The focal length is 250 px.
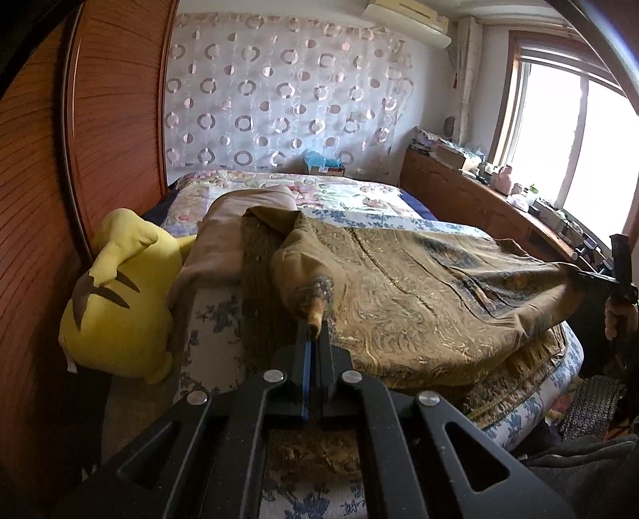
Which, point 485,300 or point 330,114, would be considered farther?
point 330,114

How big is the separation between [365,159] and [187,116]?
5.048ft

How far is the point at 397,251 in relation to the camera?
0.346m

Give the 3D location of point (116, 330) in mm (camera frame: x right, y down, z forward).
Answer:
(-306, 94, 285)

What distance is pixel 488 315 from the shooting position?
0.754 feet

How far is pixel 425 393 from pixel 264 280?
19.4 cm

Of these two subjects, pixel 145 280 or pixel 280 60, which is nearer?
pixel 145 280

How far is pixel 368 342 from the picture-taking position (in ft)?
0.603

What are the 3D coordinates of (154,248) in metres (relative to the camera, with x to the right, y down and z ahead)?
(-0.314, -0.044, 0.416)

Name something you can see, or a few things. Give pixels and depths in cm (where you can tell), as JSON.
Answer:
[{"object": "beige folded cloth", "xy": [224, 240], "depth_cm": 28.8}, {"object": "wooden wardrobe", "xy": [36, 200]}, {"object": "yellow plush toy", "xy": [120, 296], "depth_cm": 31.8}]

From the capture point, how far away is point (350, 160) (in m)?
1.986

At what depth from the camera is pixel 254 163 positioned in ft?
5.992

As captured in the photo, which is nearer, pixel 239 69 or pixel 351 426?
pixel 351 426

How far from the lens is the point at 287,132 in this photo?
1738 millimetres

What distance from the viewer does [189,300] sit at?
255mm

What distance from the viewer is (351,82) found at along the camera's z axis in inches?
61.05

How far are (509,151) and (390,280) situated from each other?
215.6 cm

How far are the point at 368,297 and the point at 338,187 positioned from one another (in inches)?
47.06
